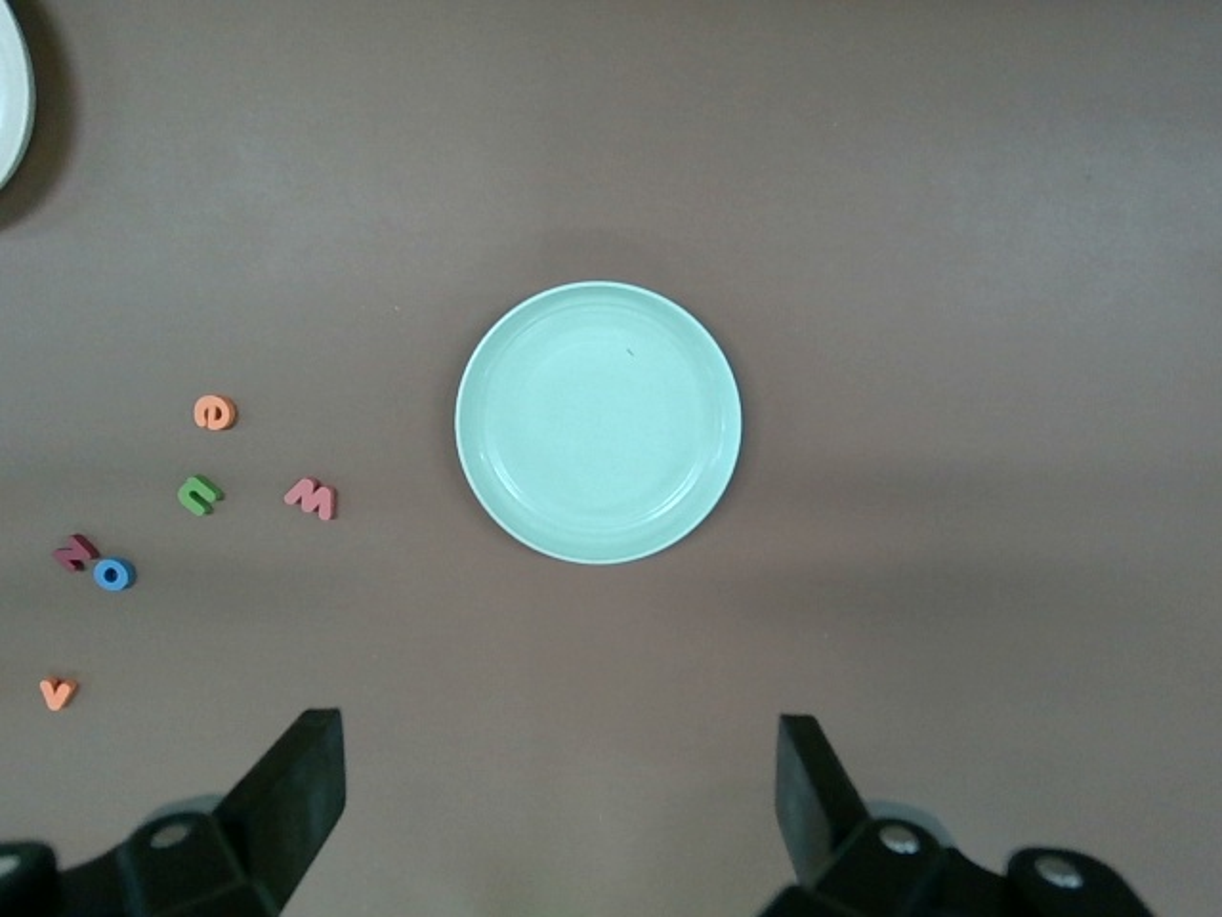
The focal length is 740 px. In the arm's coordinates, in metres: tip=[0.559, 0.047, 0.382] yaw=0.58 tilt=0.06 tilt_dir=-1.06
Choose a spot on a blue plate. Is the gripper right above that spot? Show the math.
Blue plate: pixel (600, 415)
Going straight down, the gripper lands at: (597, 453)
Error right in the image ≈ 0.003 m
Error up in the image ≈ 0.028 m
Image right, in the arm's axes = (cos(yaw), sin(yaw)) = (cos(0.58), sin(0.58)) = (0.836, 0.548)
Image up, in the arm's axes = (-sin(yaw), cos(yaw)) = (-0.548, 0.836)
Move = error right · image right + error up · image up = 0.003 · (0.836, 0.548) + 0.028 · (-0.548, 0.836) = (-0.013, 0.025) m
Target = tip + move = (0.559, 0.047) + (-0.013, 0.025) = (0.546, 0.072) m
Length of the move = √((-0.013)² + 0.025²) = 0.028 m
Lined up (within 0.02 m)? 0.028 ≥ 0.02, so no
